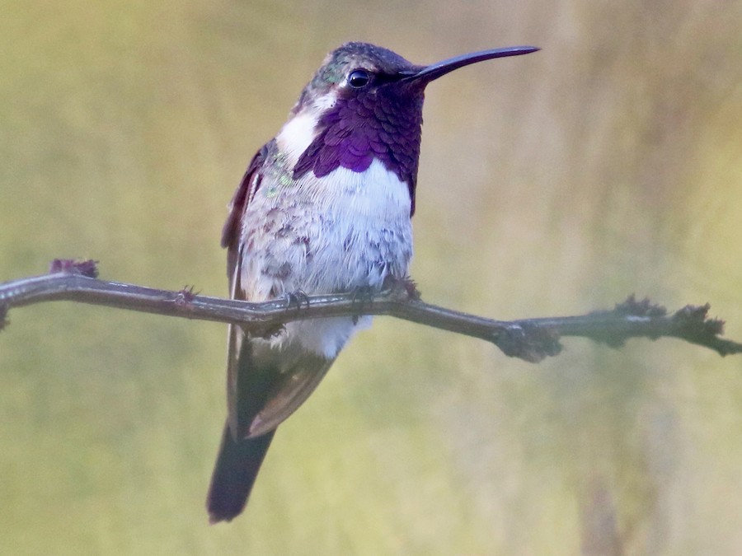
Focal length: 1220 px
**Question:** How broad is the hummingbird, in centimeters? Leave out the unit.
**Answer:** 2.9

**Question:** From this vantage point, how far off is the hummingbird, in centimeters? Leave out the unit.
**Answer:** 18.2

